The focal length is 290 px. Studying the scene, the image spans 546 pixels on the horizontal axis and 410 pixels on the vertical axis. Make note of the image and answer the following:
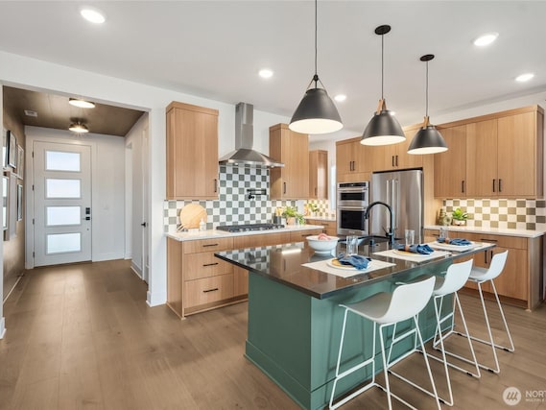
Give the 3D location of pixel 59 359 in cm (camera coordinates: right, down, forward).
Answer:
(-173, 125, 243)

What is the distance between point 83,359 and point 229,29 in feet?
9.65

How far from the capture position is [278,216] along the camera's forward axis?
183 inches

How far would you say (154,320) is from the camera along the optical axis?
10.5ft

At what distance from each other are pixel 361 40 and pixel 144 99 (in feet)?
8.48

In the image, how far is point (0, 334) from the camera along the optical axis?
2808 mm

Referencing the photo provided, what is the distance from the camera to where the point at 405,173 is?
4365 mm

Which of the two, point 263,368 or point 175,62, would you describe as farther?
point 175,62

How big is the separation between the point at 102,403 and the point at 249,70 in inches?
123

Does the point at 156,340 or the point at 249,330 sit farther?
the point at 156,340

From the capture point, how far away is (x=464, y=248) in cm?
237

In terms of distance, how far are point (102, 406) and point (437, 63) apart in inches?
158

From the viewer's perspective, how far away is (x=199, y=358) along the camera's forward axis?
240 cm

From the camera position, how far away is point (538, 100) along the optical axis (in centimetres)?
362

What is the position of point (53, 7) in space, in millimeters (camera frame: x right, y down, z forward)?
(-1585, -1430, 2174)

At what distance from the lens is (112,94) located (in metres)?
3.41

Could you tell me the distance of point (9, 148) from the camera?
388 cm

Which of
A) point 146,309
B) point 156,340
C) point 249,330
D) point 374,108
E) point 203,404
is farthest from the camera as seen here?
point 374,108

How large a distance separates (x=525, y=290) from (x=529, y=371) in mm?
1593

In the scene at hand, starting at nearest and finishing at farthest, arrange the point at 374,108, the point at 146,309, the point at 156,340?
the point at 156,340 < the point at 146,309 < the point at 374,108

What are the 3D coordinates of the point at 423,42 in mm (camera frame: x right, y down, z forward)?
(1337, -1436, 2532)

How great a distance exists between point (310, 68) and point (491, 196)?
293 cm
